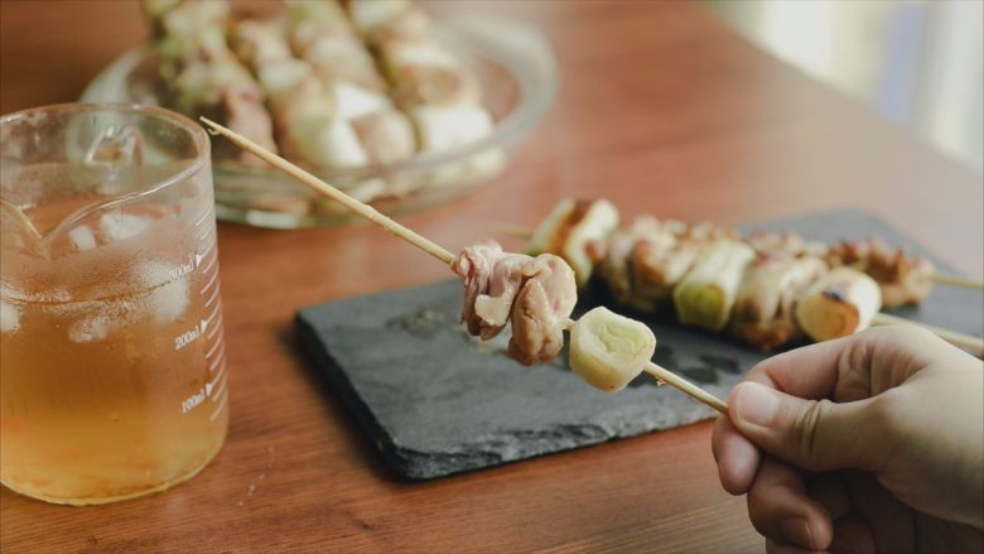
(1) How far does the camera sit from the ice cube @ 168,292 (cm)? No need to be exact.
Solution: 61cm.
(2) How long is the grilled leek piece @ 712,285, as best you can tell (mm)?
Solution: 38mm.
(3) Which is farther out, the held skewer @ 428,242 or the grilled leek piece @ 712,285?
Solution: The grilled leek piece.
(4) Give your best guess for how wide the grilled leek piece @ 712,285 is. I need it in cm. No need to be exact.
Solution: 2cm.
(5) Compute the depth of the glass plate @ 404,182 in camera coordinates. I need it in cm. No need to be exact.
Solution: 83cm.
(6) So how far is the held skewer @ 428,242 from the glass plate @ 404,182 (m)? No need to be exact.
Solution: 0.26m.
